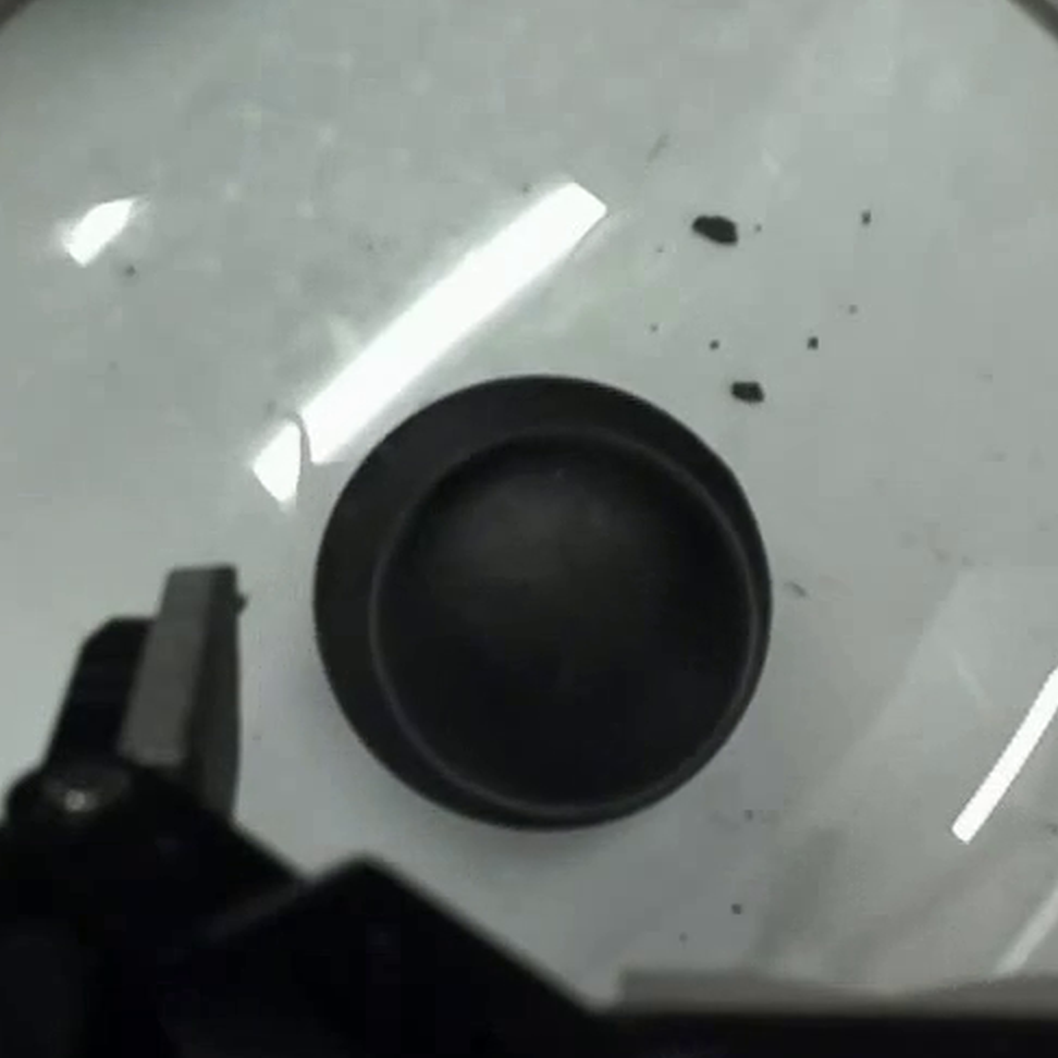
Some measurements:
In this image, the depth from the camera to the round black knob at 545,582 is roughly 192 mm.
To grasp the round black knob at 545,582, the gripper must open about 56 mm.
